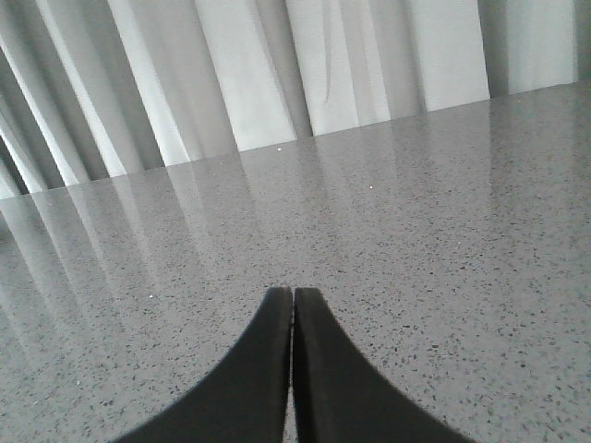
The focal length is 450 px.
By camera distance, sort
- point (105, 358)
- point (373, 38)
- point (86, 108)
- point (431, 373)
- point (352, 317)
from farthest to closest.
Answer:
1. point (86, 108)
2. point (373, 38)
3. point (105, 358)
4. point (352, 317)
5. point (431, 373)

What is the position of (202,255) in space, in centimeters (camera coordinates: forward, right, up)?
(43.3, -8.6, -4.2)

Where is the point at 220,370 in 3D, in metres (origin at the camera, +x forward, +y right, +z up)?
(0.076, -0.012, -0.027)

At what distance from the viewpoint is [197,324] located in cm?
33.2

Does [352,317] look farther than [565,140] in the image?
No

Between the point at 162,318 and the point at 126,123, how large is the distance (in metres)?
0.530

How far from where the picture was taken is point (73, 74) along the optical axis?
2.392ft

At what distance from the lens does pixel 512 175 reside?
0.435 meters

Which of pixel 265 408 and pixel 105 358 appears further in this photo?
pixel 105 358

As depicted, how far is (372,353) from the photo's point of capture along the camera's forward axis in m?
0.264

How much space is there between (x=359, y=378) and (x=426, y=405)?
17.4cm

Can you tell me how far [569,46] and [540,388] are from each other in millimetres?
600

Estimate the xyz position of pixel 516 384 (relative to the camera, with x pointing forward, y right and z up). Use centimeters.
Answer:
(22.3, 10.9, -8.4)

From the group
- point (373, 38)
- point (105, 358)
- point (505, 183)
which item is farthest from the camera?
point (373, 38)

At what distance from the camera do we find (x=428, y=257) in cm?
34.0

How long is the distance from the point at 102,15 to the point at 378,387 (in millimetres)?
781

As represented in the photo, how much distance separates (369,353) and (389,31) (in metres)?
0.544

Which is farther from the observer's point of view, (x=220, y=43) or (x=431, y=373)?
(x=220, y=43)

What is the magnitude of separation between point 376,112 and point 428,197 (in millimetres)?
325

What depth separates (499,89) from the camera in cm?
71.1

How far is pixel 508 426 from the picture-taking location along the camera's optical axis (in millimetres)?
204

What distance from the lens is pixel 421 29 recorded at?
0.664 meters

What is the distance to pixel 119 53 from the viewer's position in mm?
732
